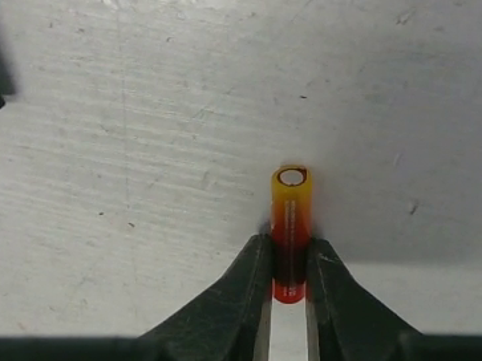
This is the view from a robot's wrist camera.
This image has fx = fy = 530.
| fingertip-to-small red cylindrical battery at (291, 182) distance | 2.6cm |
